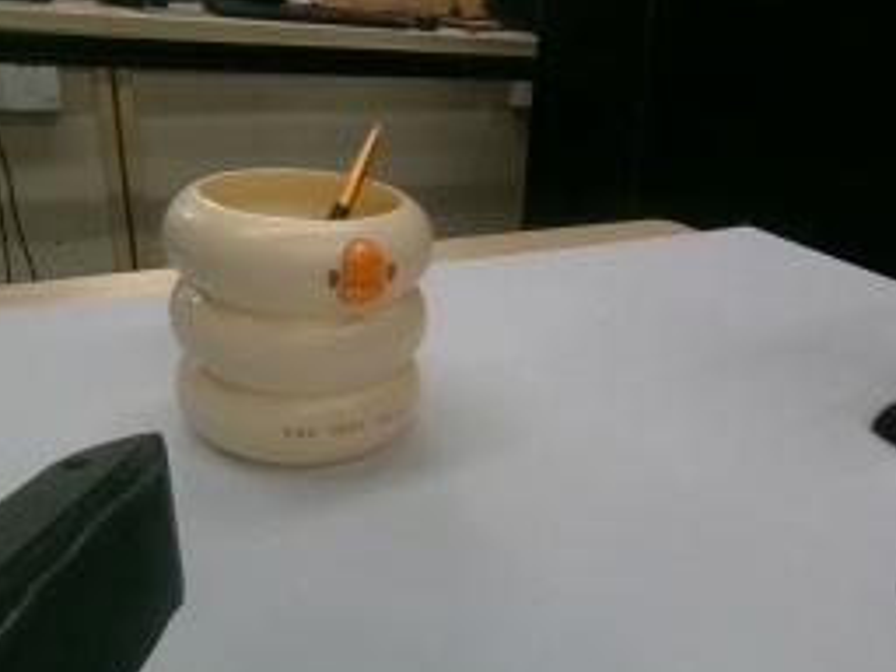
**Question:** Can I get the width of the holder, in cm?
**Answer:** 9.4

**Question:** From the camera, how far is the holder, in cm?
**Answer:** 26.9

